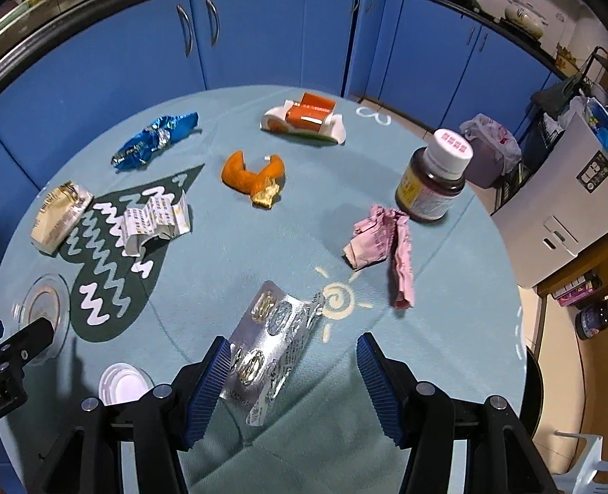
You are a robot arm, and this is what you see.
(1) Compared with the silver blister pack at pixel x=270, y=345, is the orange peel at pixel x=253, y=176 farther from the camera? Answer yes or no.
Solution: Yes.
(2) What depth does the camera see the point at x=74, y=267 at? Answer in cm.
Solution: 15.9 centimetres.
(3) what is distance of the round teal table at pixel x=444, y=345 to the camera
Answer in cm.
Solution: 14.7 centimetres.
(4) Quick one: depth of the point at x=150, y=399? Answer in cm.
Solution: 6.2 centimetres.
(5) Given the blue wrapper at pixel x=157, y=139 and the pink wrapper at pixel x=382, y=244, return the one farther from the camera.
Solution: The blue wrapper.
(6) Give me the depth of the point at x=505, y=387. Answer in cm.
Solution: 13.0 centimetres.
